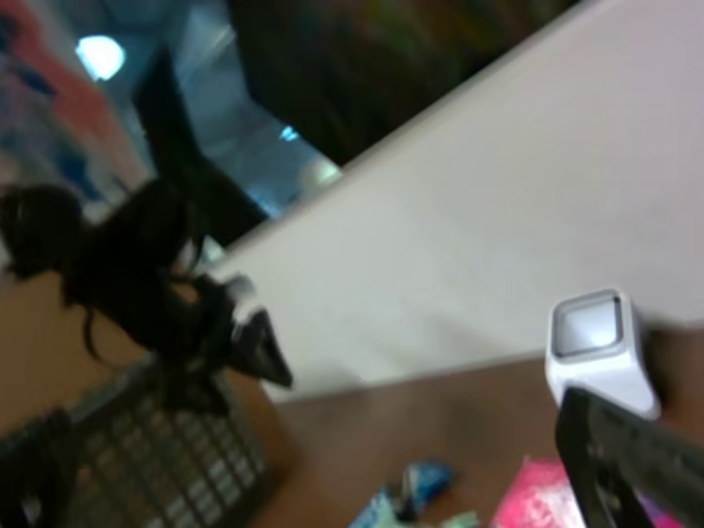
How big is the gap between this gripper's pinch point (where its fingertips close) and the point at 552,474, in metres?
0.351

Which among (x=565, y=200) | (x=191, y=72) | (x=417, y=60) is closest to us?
(x=565, y=200)

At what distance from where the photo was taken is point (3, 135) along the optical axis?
160.8 cm

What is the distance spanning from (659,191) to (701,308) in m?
0.143

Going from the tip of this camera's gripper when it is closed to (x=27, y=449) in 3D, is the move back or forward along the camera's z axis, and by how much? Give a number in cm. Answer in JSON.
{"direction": "back", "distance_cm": 2.1}

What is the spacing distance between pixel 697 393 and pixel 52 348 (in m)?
0.890

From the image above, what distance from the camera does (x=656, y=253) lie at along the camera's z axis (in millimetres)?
562

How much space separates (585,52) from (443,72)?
2.250 ft

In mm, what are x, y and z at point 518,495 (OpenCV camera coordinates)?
(126, 176, 376)

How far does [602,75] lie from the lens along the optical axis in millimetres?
517

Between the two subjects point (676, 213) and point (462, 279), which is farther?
point (462, 279)

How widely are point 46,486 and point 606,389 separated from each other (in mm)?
510

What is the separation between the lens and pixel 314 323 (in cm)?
93.2

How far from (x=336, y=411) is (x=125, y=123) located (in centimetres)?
158.6

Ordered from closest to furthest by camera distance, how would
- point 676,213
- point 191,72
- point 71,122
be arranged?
1. point 676,213
2. point 191,72
3. point 71,122

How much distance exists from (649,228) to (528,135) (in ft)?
0.542

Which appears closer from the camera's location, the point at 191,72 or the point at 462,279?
the point at 462,279

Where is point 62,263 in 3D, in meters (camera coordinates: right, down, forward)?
(-0.228, -0.001, 0.354)

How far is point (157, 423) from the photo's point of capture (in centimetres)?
62.0

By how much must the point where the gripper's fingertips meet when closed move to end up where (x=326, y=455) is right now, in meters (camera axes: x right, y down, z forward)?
(-0.032, 0.268, 0.656)

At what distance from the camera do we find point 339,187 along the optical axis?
2.488 ft

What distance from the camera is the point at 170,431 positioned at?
0.628 m

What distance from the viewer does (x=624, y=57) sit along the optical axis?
0.501 metres

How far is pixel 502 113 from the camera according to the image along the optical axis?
584 millimetres

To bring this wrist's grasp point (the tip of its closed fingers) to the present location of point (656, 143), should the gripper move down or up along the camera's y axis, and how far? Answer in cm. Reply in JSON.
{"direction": "up", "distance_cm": 15.9}

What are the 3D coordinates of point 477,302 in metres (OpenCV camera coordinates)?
(0.180, 0.056, 0.713)
